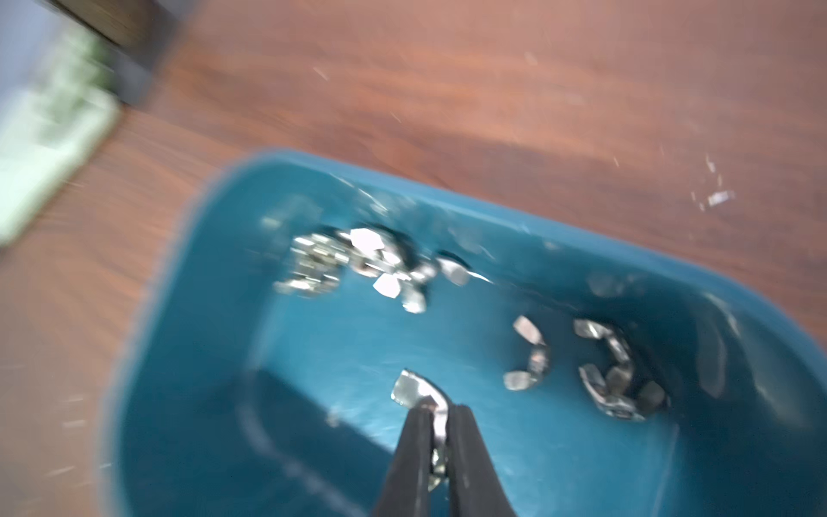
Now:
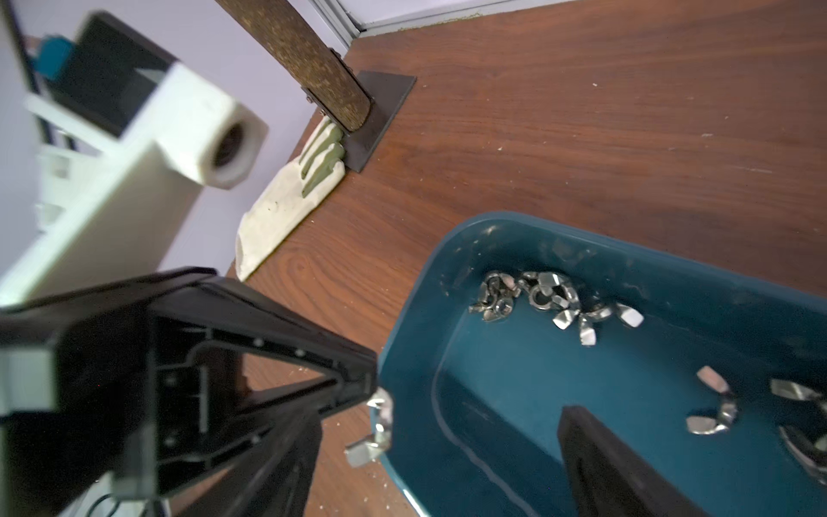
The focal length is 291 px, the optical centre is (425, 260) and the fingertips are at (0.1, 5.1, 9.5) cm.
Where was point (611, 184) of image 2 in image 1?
[440, 117]
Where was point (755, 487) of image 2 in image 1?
[559, 432]
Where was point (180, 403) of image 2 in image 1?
out of view
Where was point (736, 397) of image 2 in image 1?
[546, 345]
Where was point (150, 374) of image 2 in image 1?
out of view
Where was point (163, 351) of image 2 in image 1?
out of view
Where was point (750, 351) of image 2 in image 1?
[559, 295]
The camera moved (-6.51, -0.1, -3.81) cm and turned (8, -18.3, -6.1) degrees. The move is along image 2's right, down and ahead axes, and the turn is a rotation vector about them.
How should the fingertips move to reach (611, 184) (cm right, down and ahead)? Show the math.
In image 1: (440, 117)
Lens distortion: small
Corrected for the turn = (440, 117) rotated by (-8, 18.3, 6.1) degrees = (548, 163)
Disparity in x = 548 - 611 = -63 px
Pixels from centre = 548 - 425 = 123 px
Depth = (focal length × move right - pixels from centre × move ahead) / disparity = (291 × (-6.51) - 123 × (-3.81)) / (-63) = (-1894.41 - (-468.63)) / (-63) = -1425.78 / (-63) = 22.6 cm
Right of the camera ≈ 14.5 cm
Down from the camera ≈ -5.5 cm
Offset = (right, down, depth) - fingertips = (14.5, -5.5, 22.6) - (0.1, 5.1, 9.5) = (14.4, -10.6, 13.1) cm
If I closed now, would that point be between the fingertips? no
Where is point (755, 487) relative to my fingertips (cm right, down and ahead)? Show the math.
In image 1: (559, 432)
Lens distortion: small
Corrected for the turn = (559, 432) rotated by (-8, 18.3, 6.1) degrees = (693, 572)
Disparity in y = 572 - 487 = 85 px
Pixels from centre = 572 - 260 = 312 px
Depth = (focal length × move down - pixels from centre × move ahead) / disparity = (291 × (-0.1) - 312 × (-3.81)) / 85 = (-29.1 - (-1188.72)) / 85 = 1159.62 / 85 = 13.6 cm
Right of the camera ≈ 15.6 cm
Down from the camera ≈ 10.1 cm
Offset = (right, down, depth) - fingertips = (15.6, 10.1, 13.6) - (0.1, 5.1, 9.5) = (15.5, 5.0, 4.1) cm
If I closed now, would that point be between the fingertips? no
